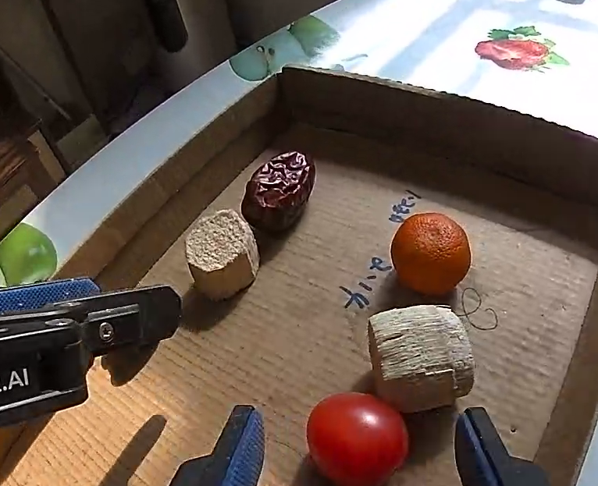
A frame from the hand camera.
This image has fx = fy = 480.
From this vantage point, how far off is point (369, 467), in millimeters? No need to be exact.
Measured from the camera, point (369, 467) is 121mm away.
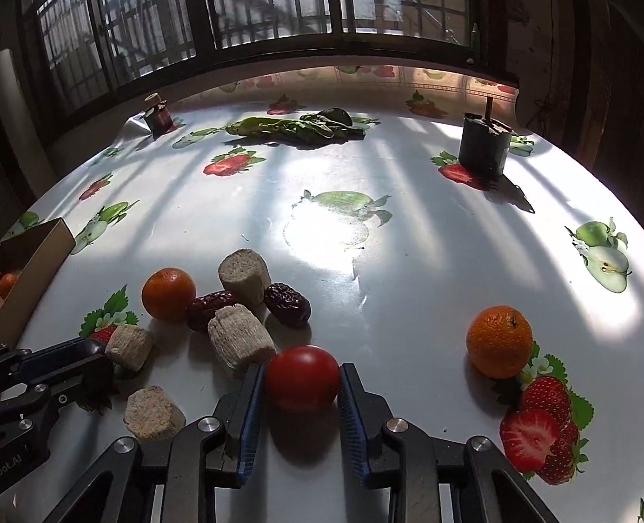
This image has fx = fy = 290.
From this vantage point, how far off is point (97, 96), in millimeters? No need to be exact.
Measured from the camera, point (97, 96) is 1109mm away.
